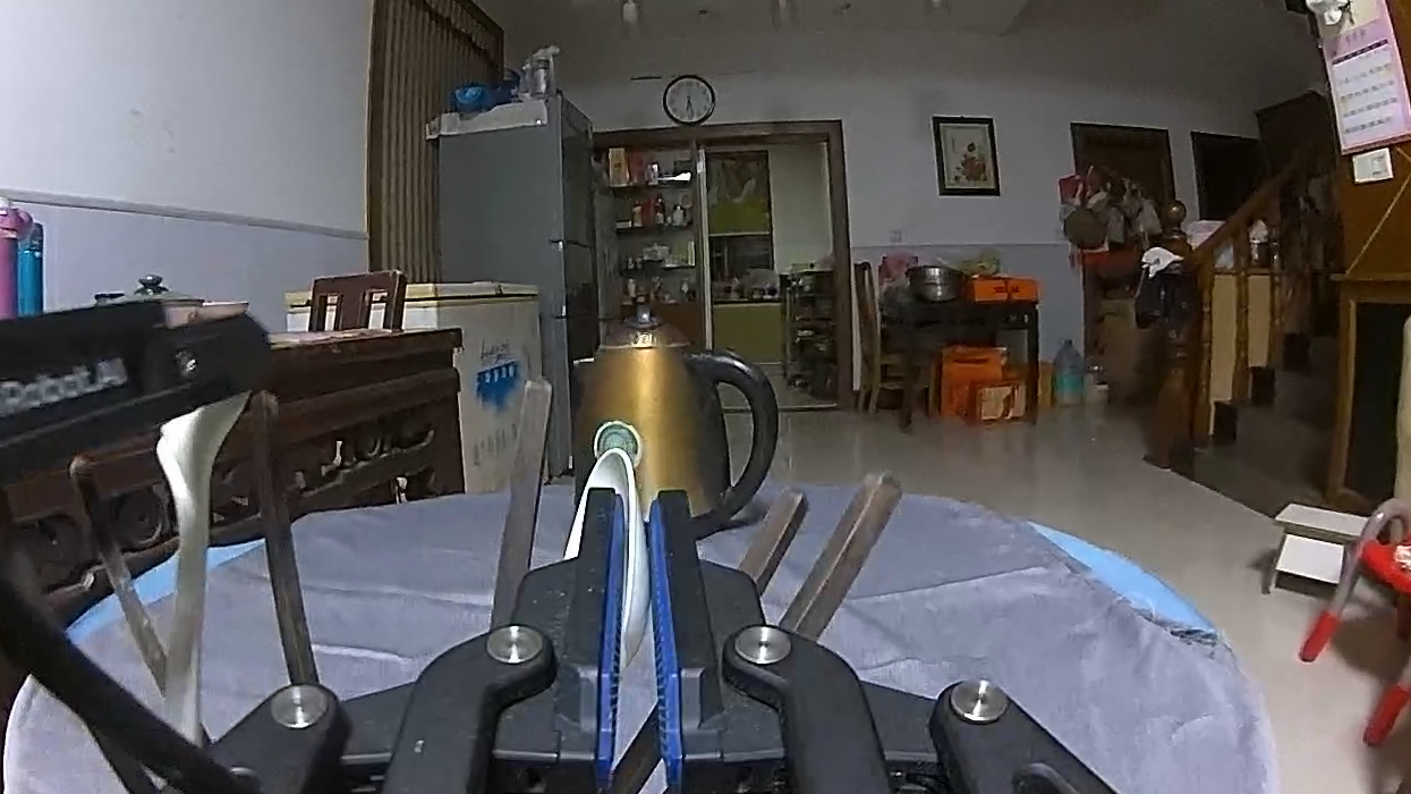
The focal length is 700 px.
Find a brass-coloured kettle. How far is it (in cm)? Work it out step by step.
Position in the image: (649, 403)
Edges: (577, 389), (773, 456)
Apparent size = √((773 − 577)² + (456 − 389)²) = 207 px
Actual size ≈ 20.5 cm
Depth = focal length × actual size / apparent size = 700 × 20.5 / 207 = 69.3 cm
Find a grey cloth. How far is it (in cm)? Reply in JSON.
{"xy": [958, 592], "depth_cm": 47.2}
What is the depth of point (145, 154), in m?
1.50
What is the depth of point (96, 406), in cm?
6.6
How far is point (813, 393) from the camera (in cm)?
493.9
